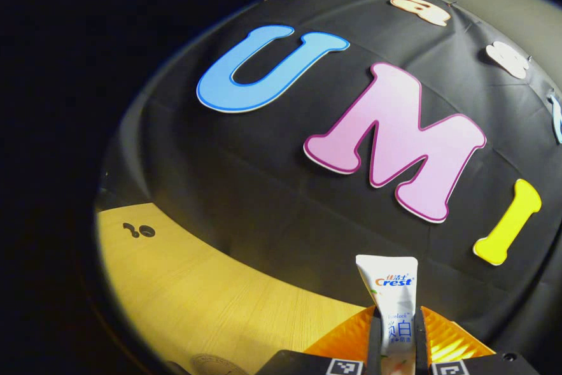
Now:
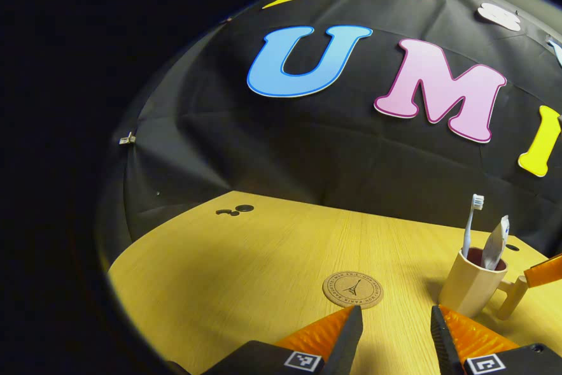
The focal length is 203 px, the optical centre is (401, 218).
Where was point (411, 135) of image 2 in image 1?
[343, 198]
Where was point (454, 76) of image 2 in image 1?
[422, 125]
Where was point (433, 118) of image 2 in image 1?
[377, 180]
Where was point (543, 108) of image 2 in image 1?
[519, 183]
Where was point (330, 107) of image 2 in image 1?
[255, 137]
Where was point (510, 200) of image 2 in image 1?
[454, 288]
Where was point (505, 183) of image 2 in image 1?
[452, 271]
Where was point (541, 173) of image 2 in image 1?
[498, 261]
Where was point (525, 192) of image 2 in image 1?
[473, 280]
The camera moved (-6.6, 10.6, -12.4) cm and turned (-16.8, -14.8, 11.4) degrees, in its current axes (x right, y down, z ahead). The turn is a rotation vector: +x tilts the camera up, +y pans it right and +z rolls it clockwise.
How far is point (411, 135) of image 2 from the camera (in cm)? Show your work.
In image 1: (343, 198)
Lens distortion: too large to triangulate
Depth ≈ 51.2 cm
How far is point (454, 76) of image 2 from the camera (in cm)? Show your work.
In image 1: (422, 125)
Lens distortion: too large to triangulate
Depth ≈ 43.2 cm
